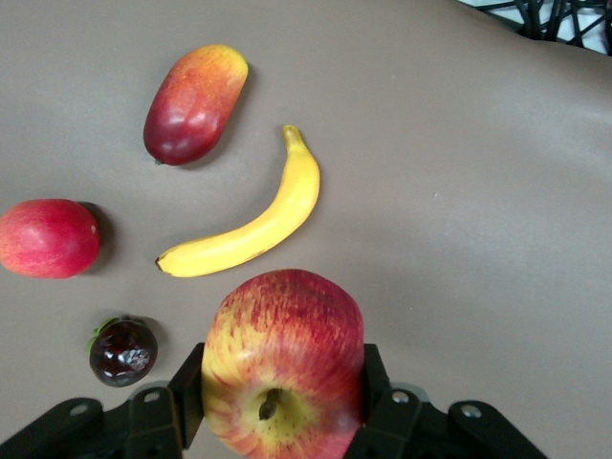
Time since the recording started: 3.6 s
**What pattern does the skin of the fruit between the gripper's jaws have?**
It has red streaks and speckles over a yellow background.

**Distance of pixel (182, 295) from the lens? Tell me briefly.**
In this image, the depth of pixel (182, 295) is roughly 38.6 cm.

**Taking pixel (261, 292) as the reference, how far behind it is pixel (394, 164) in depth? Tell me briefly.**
Pixel (394, 164) sits deeper in the scene than pixel (261, 292), by 23.8 cm.

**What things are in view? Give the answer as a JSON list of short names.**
["apple", "banana", "mango", "reddish-pink round fruit", "small dark round fruit with green leaves", "black gripper", "grey surface", "black crisscrossed strands"]

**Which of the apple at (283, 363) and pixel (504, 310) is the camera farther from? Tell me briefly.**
Of the apple at (283, 363) and pixel (504, 310), the camera is farther from pixel (504, 310).

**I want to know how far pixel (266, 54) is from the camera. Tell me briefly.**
Pixel (266, 54) sits 36.6 cm from the camera.

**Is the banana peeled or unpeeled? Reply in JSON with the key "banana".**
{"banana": "unpeeled"}

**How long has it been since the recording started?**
3.6 seconds

